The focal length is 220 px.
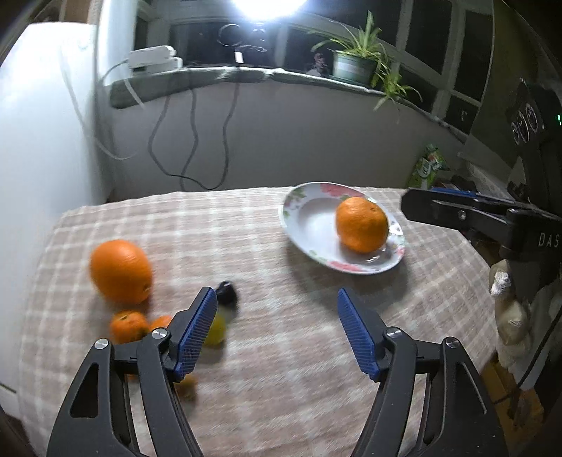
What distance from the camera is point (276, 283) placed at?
9.22 inches

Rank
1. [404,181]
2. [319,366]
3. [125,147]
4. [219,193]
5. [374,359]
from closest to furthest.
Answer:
[374,359] → [319,366] → [219,193] → [125,147] → [404,181]

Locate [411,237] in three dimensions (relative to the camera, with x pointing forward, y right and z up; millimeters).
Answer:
(325, 234, -8)

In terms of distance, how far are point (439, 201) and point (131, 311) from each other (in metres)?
0.25

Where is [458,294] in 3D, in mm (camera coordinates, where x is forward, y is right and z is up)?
(238, 284, -95)

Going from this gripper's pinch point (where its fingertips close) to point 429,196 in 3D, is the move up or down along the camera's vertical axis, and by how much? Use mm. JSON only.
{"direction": "up", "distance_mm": 55}

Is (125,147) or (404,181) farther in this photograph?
(404,181)

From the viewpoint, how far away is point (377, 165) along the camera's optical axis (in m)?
0.76

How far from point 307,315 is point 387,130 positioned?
2.429 feet

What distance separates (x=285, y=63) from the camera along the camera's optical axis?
987 mm

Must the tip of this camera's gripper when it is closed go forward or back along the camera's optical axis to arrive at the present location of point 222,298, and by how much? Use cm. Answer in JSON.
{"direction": "forward", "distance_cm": 6.3}

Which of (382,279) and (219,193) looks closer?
(382,279)

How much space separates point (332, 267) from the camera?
216 millimetres

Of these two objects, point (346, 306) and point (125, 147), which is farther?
point (125, 147)

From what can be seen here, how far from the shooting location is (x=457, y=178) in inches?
33.31

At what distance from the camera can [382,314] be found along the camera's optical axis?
214 millimetres

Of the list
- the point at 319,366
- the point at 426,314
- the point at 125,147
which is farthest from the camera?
the point at 125,147

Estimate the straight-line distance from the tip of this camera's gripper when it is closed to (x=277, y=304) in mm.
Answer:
93

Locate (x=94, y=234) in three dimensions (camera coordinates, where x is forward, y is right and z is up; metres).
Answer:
(0.236, -0.271, -0.001)

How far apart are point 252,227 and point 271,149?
1.304 ft

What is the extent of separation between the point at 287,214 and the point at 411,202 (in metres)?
0.18

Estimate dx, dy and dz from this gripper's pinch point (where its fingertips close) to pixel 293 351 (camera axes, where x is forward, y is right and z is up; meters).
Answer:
(0.048, 0.016, -0.074)

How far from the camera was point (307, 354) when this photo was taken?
6.93 inches

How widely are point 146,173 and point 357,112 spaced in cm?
66.9

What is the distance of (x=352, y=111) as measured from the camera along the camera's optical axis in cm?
57.6

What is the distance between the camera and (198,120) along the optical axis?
1.546ft

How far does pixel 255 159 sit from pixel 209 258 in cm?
45.2
